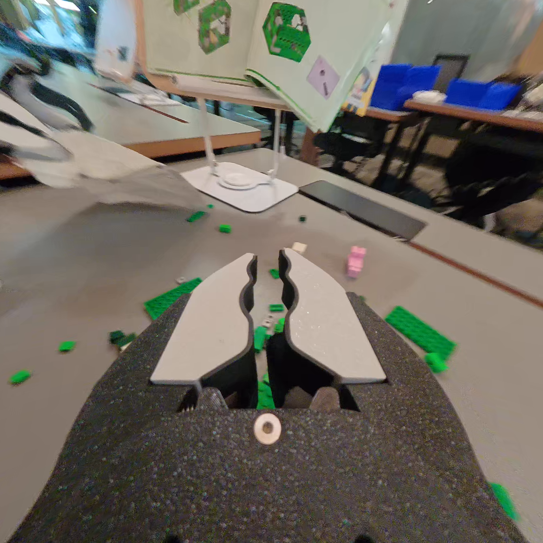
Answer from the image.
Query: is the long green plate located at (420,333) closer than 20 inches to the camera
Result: Yes
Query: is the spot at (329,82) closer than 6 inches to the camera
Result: No
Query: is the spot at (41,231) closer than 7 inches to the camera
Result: No
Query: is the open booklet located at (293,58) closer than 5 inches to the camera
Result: No
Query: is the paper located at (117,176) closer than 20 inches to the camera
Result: Yes
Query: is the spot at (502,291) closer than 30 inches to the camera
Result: Yes
